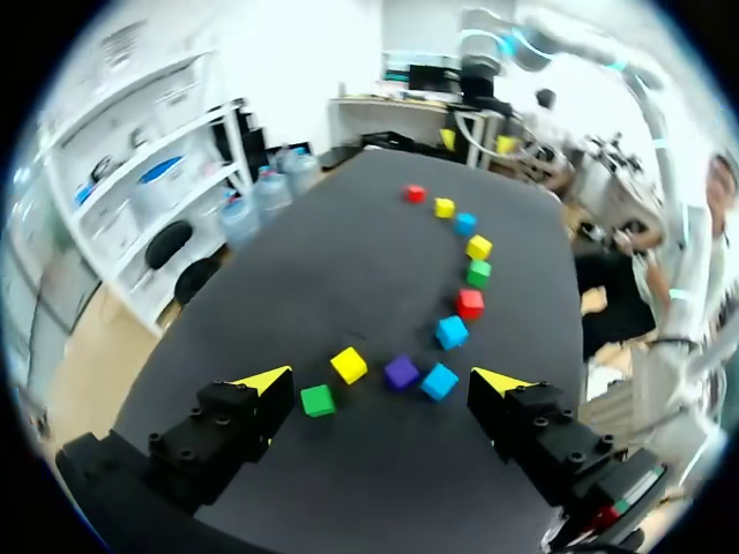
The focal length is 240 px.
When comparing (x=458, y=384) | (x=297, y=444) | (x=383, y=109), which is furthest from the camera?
(x=383, y=109)

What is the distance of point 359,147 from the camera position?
8.657ft

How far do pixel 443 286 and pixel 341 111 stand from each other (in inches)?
123.70

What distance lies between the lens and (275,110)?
5.835 feet

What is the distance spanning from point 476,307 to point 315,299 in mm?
241

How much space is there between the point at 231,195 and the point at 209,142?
2.281 feet

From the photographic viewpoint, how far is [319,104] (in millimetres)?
2177

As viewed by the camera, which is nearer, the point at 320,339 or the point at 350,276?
the point at 320,339

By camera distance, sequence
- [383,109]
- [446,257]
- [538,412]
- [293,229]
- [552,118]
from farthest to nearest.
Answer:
[383,109]
[552,118]
[293,229]
[446,257]
[538,412]

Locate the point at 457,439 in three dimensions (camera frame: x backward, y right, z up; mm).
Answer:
(-235, 92, -187)

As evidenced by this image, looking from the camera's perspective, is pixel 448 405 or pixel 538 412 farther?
pixel 448 405

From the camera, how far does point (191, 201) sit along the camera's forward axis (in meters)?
1.067

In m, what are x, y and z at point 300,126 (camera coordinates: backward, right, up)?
(-2.157, -0.871, 1.705)

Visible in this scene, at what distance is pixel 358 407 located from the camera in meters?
0.266

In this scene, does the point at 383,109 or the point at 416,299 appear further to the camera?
the point at 383,109

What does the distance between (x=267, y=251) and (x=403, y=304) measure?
29.0 cm

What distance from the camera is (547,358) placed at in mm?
292

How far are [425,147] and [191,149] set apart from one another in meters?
2.606

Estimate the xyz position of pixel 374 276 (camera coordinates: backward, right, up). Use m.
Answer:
(-0.400, -0.010, 0.010)

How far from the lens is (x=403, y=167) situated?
0.684 m

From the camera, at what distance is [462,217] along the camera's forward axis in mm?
456

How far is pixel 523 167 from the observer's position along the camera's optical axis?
1743 mm

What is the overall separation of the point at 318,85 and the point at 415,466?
3086 mm
